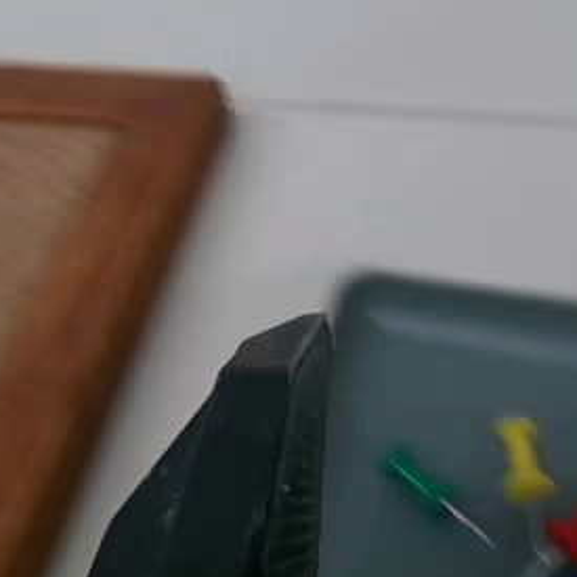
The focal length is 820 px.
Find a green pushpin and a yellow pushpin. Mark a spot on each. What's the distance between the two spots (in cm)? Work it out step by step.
Green pushpin: at (399, 464), depth ≈ 14.5 cm
Yellow pushpin: at (525, 485), depth ≈ 14.4 cm
Gap across the image ≈ 2.2 cm
Depth gap = 14.5 - 14.4 = 0.1 cm
Distance = sqrt(gap across the image^2 + depth gap^2) = sqrt(2.2^2 + 0.1^2) = 2.2 cm
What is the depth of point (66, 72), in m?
0.198
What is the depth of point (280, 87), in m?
0.214
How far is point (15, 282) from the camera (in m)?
0.162
